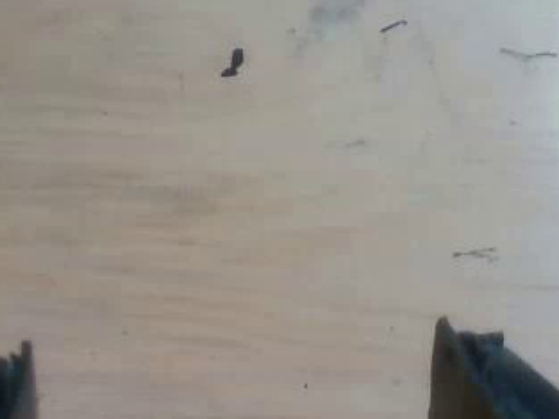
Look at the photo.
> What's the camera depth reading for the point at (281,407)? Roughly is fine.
30 cm.
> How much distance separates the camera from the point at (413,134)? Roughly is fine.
35 cm.
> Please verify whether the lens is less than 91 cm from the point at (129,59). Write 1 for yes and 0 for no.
1
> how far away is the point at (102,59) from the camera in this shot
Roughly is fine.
38 cm.
